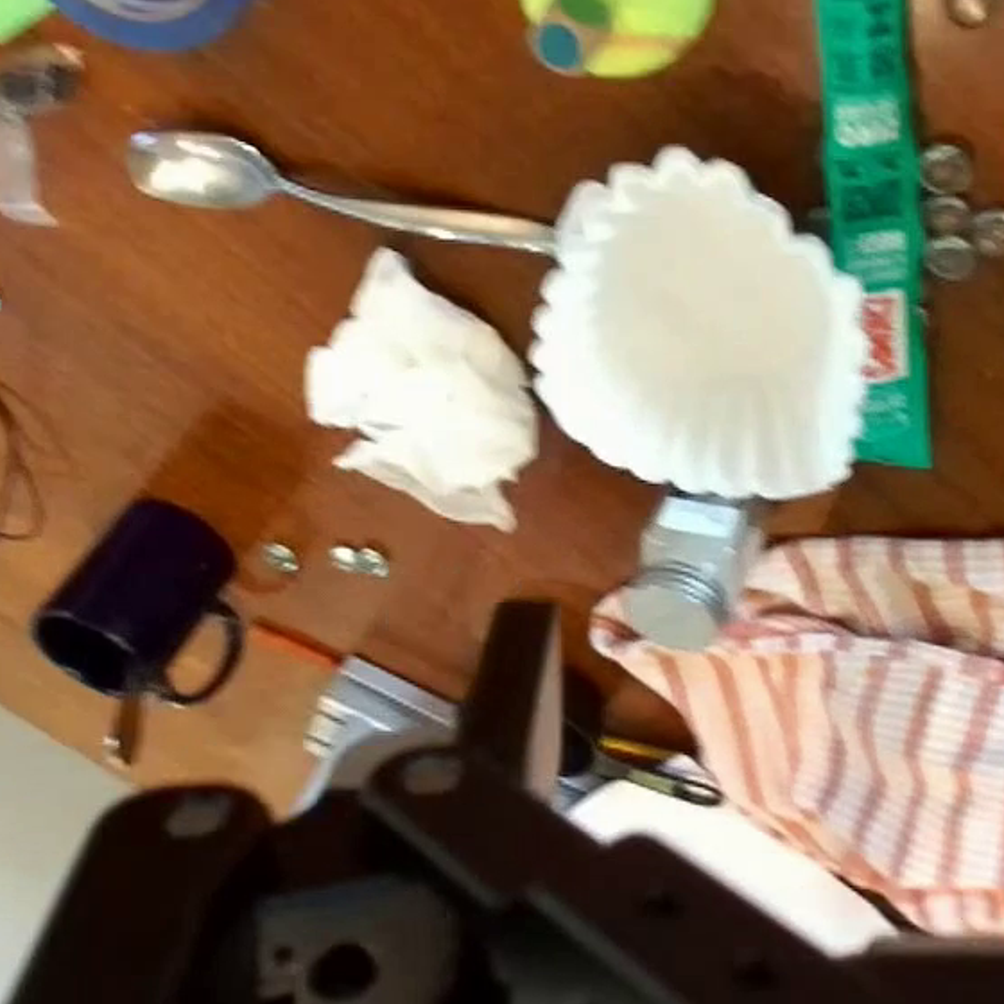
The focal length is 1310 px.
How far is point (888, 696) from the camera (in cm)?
66.1
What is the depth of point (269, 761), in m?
1.038
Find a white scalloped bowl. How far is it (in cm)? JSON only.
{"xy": [698, 352], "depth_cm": 57.7}
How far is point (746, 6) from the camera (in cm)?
46.4
